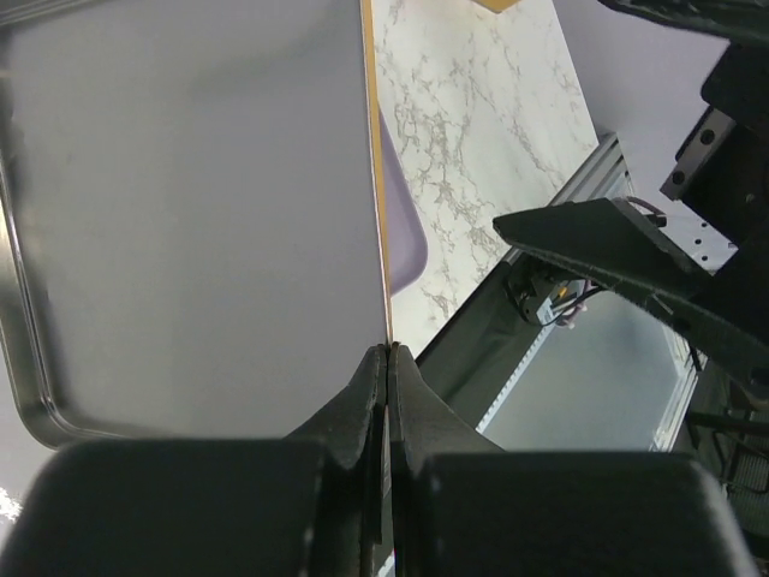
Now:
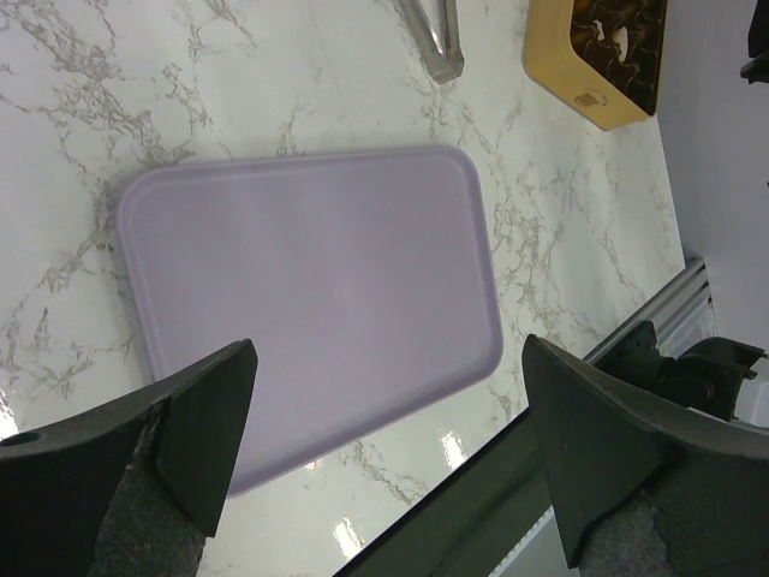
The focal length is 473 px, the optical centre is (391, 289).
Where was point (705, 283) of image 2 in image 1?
[620, 156]
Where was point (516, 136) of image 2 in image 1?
[403, 30]
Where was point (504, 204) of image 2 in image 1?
[403, 104]
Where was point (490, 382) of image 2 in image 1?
[422, 284]
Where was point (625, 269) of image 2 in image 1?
[539, 154]
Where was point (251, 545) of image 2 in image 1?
hidden
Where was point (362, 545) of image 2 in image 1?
hidden
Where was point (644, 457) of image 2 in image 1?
on the gripper
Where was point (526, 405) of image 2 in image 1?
[462, 300]
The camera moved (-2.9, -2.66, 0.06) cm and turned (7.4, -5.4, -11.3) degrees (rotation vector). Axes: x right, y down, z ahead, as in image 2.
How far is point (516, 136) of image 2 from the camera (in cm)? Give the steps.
Same point in image 1: (403, 30)
Lens distortion: small
With the camera's turn undone = (403, 30) rotated by (-7.4, 5.4, 11.3) degrees = (488, 113)
Parallax in x = 488 - 516 = -28 px
Pixels from centre = 488 - 391 = 97 px
Depth = (focal length * move right - pixels from centre * move ahead) / parallax = (473 * (-2.9) - 97 * 0.06) / (-28) = (-1371.7 - 5.82) / (-28) = -1377.52 / (-28) = 49.2 cm
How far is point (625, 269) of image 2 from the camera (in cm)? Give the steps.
Same point in image 1: (539, 154)
Lens distortion: small
With the camera's turn undone = (539, 154) rotated by (-7.4, 5.4, 11.3) degrees = (603, 250)
Parallax in x = 603 - 625 = -22 px
Pixels from centre = 603 - 391 = 212 px
Depth = (focal length * move right - pixels from centre * move ahead) / parallax = (473 * (-2.9) - 212 * 0.06) / (-22) = (-1371.7 - 12.72) / (-22) = -1384.42 / (-22) = 62.9 cm
